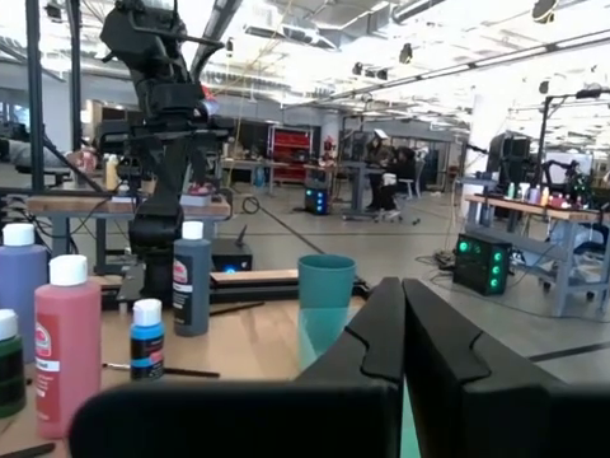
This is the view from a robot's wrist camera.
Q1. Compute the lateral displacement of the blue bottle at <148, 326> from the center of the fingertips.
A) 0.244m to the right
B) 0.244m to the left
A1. B

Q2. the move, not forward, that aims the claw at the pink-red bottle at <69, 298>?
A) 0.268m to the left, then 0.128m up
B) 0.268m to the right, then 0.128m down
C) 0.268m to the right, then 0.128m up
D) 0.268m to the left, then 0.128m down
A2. D

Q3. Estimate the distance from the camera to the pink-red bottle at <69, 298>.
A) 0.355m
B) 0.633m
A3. A

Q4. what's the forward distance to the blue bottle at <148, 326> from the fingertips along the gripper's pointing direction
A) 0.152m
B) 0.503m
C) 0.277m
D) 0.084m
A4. C

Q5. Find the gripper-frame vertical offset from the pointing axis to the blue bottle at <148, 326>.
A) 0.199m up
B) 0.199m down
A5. B

